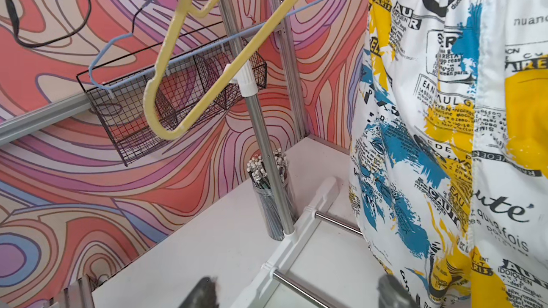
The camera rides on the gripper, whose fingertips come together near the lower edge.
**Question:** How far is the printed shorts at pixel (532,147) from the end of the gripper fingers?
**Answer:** Roughly 20.1 cm.

